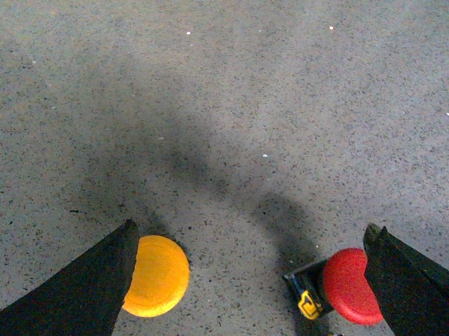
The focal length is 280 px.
> To shrink the gap between the yellow button at (161, 274) and the red button at (349, 294), which way in the picture should the yellow button at (161, 274) be slid, right or left?
right
> After turning the printed photo 360 degrees, which side of the red button at (349, 294) is the yellow button at (161, 274) on, left or right?
left
